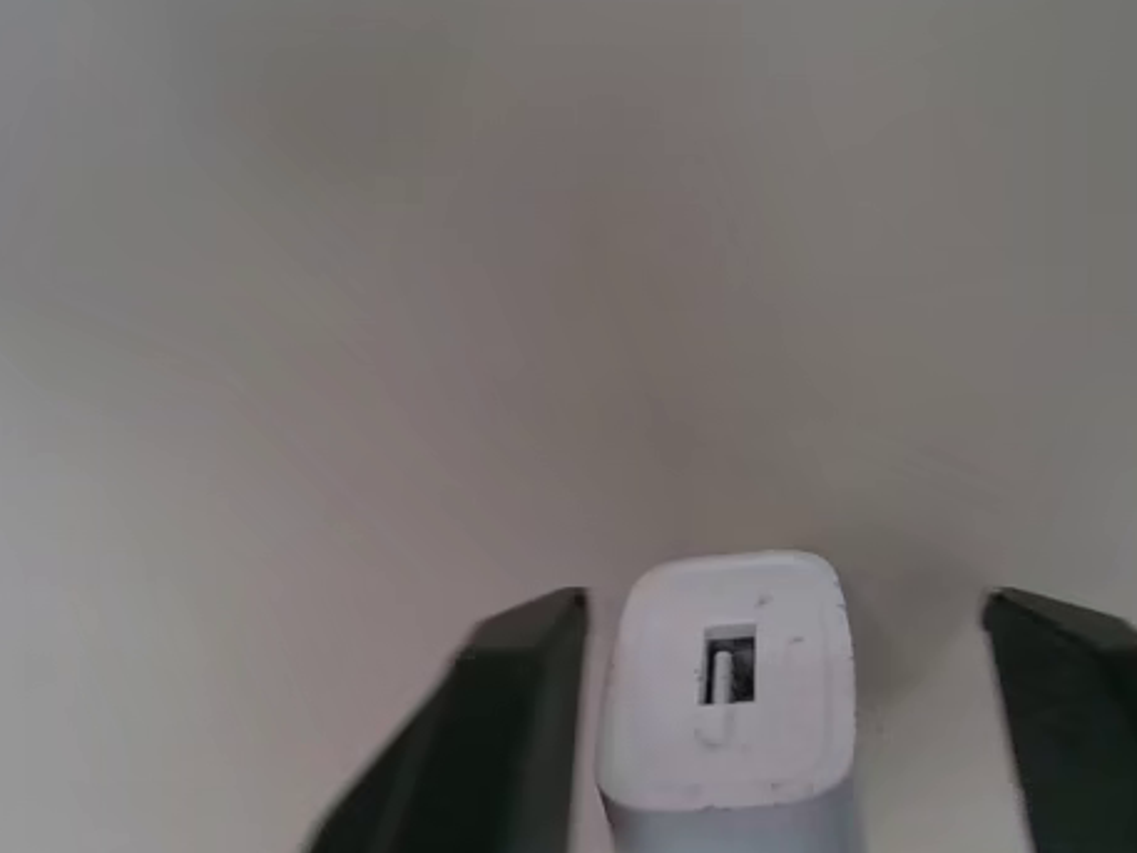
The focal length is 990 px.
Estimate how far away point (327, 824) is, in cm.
7.6
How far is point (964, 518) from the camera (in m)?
0.105
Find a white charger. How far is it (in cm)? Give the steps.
Position in the image: (725, 762)
Endpoints: (615, 846), (858, 830)
Span in the image = sqrt((858 - 615)^2 + (846 - 830)^2) = 244 px
Physical span ≈ 2.1 cm
Depth = focal length * physical span / span in the image = 990 * 2.1 / 244 = 8.5 cm
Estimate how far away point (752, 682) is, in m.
0.094
